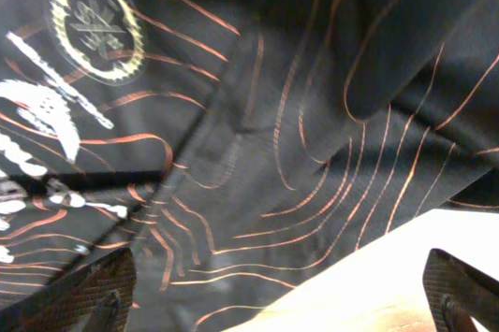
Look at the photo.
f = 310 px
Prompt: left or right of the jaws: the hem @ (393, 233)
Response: I'd say right.

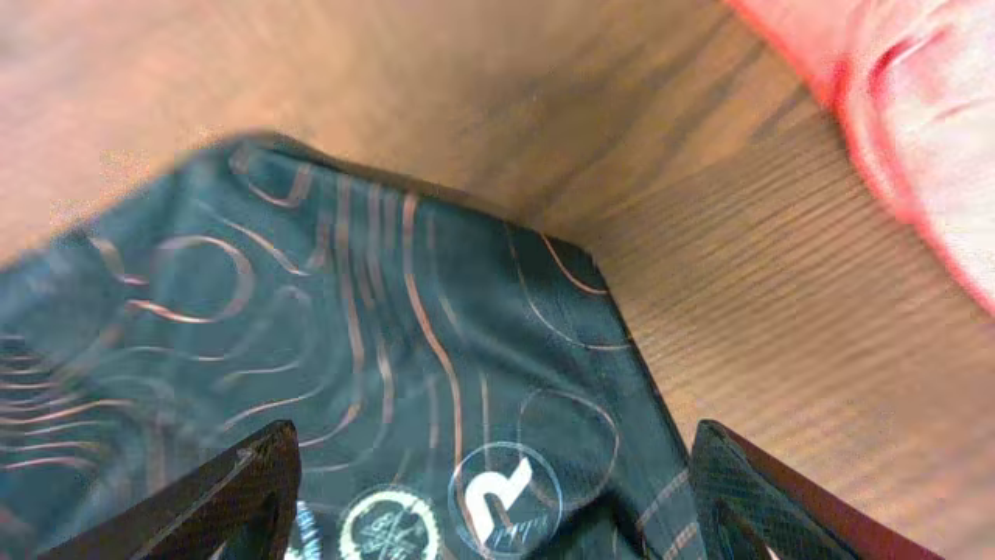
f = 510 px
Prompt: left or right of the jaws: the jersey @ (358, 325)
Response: I'd say left.

